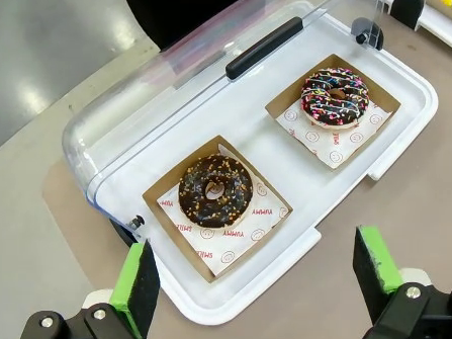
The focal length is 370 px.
From the image, the width of the chocolate donut at (220, 212) is estimated at 3.6 in.
The distance between the camera and the white tray at (228, 109) comes out to 20.8 in.
Along the camera's viewing axis, the chocolate donut at (220, 212) is 16.7 in out.
